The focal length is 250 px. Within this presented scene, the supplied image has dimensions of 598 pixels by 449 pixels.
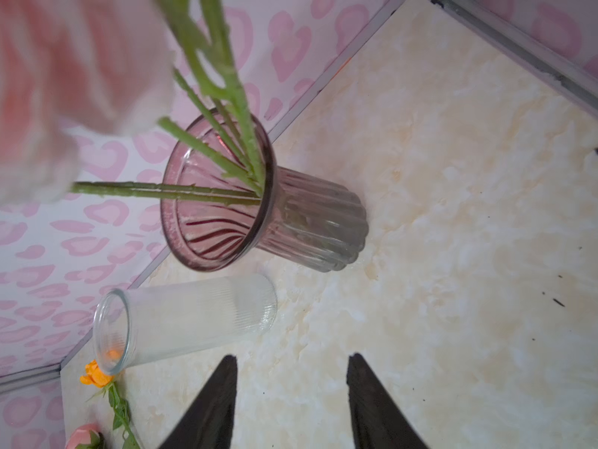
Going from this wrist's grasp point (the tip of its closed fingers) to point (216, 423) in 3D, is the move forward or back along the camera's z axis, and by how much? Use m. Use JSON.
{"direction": "back", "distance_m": 0.023}

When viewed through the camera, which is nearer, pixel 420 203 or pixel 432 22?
pixel 420 203

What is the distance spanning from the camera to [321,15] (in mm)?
332

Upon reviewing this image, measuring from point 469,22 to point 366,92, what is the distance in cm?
12.7

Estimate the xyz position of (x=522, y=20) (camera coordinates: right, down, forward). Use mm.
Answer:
(257, -220, 301)

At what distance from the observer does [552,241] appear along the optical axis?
0.237 metres

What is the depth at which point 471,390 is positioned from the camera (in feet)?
0.817

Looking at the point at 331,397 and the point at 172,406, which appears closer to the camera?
the point at 331,397

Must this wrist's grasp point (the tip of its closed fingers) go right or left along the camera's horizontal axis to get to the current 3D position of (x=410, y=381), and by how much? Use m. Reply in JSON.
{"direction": "right", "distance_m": 0.124}

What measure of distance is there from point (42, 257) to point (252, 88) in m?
0.431

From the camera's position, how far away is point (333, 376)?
31.2 cm

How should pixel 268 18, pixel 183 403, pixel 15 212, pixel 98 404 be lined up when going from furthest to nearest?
pixel 98 404, pixel 183 403, pixel 15 212, pixel 268 18

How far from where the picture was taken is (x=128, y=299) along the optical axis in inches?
8.09

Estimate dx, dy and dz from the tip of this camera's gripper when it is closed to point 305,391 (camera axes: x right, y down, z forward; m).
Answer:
(0.013, 0.154, 0.233)

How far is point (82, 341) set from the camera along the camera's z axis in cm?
65.7

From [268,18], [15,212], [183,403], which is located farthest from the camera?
[183,403]

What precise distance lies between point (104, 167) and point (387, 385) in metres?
0.448

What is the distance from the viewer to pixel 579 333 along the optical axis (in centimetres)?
22.1

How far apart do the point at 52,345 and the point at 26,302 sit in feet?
0.817

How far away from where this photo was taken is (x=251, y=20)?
295 mm

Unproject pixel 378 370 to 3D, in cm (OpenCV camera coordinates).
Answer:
(9.1, 15.6, 29.0)

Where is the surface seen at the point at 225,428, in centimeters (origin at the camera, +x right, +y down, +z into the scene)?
(-2.4, 6.2, 8.0)

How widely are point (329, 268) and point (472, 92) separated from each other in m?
0.243

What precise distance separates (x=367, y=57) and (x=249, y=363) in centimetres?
44.6

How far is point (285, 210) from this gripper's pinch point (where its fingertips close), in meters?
0.105

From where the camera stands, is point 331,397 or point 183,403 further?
point 183,403

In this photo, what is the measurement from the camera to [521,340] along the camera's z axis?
238 mm
